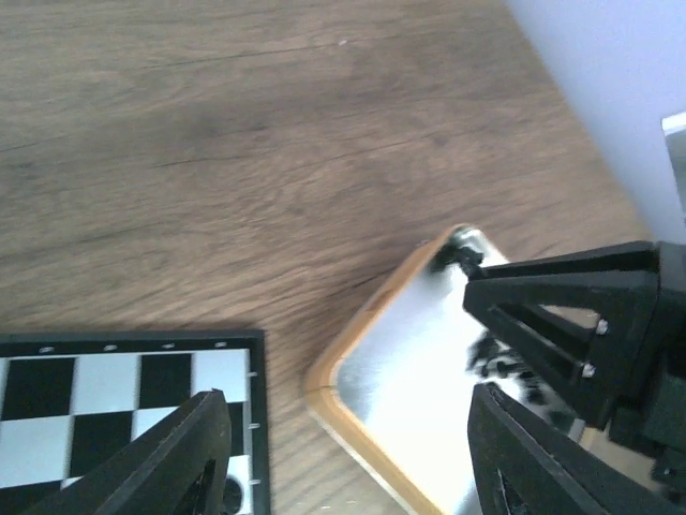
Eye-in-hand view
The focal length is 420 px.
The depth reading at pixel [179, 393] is 25.2 cm.
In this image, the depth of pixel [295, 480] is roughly 27.6 cm.
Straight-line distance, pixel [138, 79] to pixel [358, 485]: 34.7 cm.
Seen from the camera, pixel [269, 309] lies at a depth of 30.8 cm.
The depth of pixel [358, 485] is 29.1 cm.
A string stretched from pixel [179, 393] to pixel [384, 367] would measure 14.9 cm.
